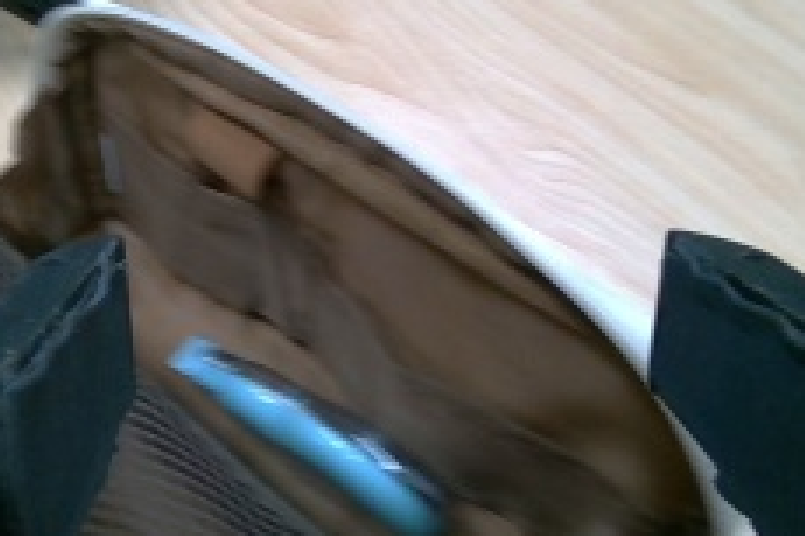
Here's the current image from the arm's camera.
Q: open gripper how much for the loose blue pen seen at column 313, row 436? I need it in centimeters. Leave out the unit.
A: 1.7
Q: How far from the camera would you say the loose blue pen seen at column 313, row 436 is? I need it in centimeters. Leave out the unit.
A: 22.2
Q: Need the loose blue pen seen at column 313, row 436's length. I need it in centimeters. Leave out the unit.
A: 9.5
